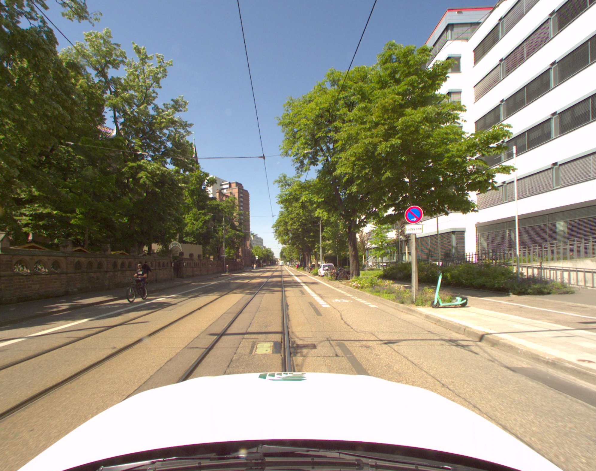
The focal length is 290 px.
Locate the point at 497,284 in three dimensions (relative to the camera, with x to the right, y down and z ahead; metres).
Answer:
(8.21, 2.05, 12.56)

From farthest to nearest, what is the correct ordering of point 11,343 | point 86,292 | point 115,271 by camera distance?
point 115,271, point 86,292, point 11,343

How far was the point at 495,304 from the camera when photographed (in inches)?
385

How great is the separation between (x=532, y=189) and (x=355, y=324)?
20.7 metres

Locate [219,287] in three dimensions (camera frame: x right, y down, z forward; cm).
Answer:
(-542, 356, 1945)

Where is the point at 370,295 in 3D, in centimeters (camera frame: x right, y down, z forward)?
(329, 277, 1347)

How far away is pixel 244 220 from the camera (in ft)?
205

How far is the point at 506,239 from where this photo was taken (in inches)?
917

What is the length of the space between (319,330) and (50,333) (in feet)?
20.9

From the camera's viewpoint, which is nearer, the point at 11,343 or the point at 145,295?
the point at 11,343

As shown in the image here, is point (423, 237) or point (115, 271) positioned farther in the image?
point (423, 237)

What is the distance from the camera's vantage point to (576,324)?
6609mm

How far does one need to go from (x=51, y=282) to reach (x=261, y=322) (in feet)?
40.3

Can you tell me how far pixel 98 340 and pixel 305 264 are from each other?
56.5 m

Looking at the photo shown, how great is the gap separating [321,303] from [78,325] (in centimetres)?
786

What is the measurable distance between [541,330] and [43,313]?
14.3 meters

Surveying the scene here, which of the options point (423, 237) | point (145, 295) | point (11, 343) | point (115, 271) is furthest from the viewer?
point (423, 237)

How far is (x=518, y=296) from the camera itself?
1133 cm

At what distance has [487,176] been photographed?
34.8 ft

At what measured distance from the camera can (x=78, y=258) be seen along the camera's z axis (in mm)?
15026

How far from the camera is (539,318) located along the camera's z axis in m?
7.27

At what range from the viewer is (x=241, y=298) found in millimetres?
12789
